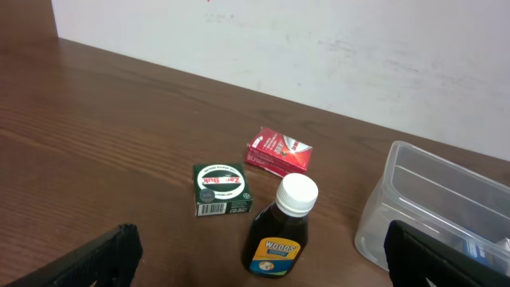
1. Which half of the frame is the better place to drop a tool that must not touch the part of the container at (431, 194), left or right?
Left
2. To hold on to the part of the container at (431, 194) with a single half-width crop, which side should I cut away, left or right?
Left
